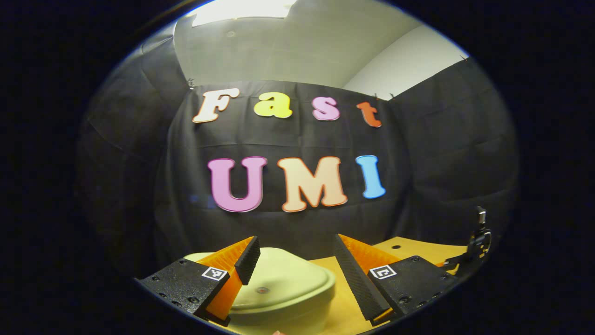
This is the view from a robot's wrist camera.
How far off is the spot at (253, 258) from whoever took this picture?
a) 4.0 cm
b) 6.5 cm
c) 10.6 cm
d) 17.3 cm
c) 10.6 cm

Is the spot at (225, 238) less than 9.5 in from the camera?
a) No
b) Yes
a) No

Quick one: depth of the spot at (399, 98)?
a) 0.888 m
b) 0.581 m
a) 0.888 m

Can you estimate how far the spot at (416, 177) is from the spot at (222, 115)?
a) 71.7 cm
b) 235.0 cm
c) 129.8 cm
c) 129.8 cm

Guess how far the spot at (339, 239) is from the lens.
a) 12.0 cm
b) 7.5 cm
a) 12.0 cm

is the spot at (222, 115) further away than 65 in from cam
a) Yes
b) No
b) No

